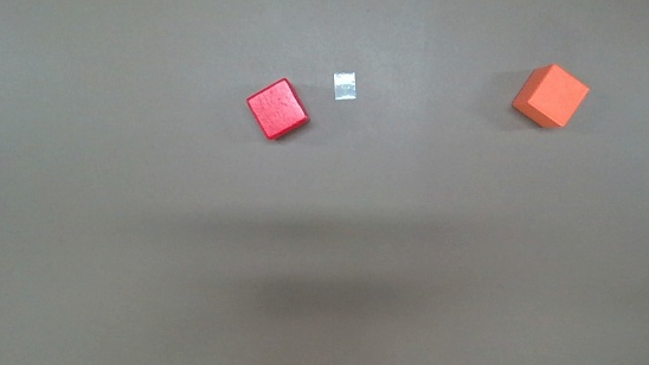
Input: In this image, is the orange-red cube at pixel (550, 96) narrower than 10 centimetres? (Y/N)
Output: Y
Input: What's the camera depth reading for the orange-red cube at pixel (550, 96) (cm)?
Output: 48.6 centimetres
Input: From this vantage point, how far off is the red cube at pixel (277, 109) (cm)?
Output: 48.6 centimetres
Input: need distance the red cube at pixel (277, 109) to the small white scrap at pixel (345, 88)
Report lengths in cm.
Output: 9.1 centimetres
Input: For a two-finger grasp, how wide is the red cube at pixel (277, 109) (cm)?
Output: 5.0 centimetres
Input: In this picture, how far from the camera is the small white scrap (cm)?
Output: 53.1 centimetres
